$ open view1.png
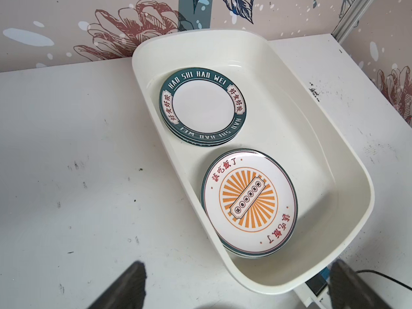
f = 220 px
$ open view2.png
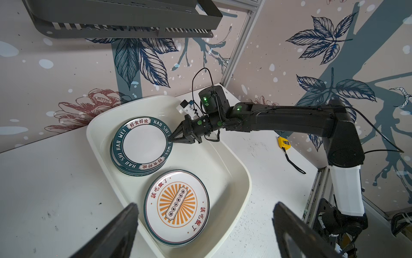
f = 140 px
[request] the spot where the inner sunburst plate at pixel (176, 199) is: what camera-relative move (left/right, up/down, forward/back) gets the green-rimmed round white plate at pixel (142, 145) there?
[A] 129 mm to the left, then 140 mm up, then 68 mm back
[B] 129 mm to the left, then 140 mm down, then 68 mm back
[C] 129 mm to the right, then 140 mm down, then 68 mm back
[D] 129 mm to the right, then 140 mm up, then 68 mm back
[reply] C
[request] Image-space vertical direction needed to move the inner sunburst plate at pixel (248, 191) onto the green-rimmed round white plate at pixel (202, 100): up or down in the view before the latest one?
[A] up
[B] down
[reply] A
